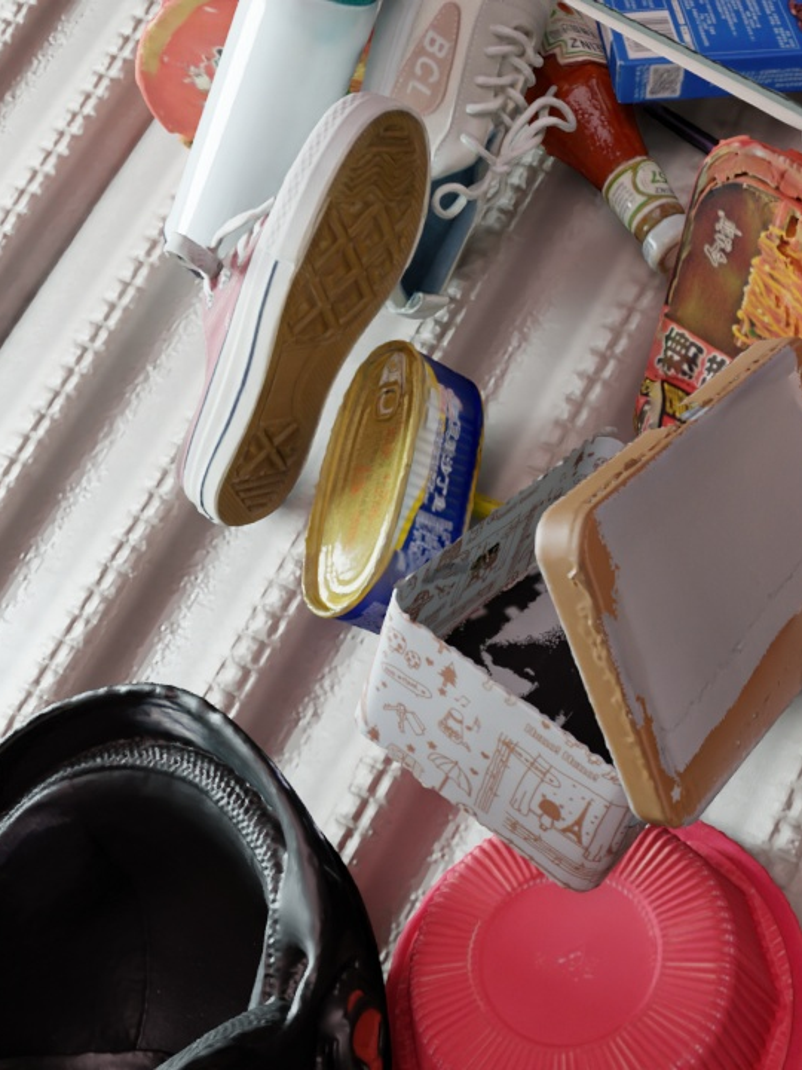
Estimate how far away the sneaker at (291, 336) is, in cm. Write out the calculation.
Edges: (395, 101), (190, 503)
Physical size across the view ≈ 22.9 cm
Size in the image = √((395 - 190)² + (503 - 101)²) = 451 px
Focal length ≈ 1360 px
Distance = focal length · physical size / size in the image = 1360 · 22.9 / 451 = 69.1 cm
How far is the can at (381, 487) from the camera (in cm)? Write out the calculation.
Edges: (429, 356), (360, 628)
Physical size across the view ≈ 14.2 cm
Size in the image = √((429 - 360)² + (628 - 356)²) = 281 px
Distance = focal length · physical size / size in the image = 1360 · 14.2 / 281 = 68.7 cm
